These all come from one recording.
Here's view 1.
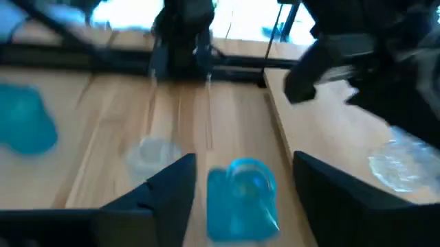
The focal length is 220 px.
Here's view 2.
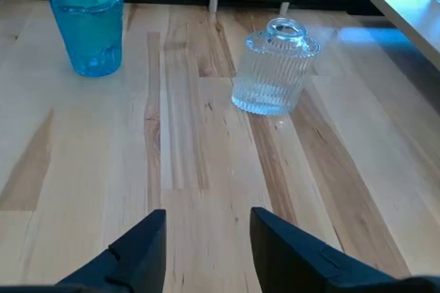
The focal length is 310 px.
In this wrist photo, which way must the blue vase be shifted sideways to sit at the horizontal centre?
right
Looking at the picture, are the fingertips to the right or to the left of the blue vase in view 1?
right
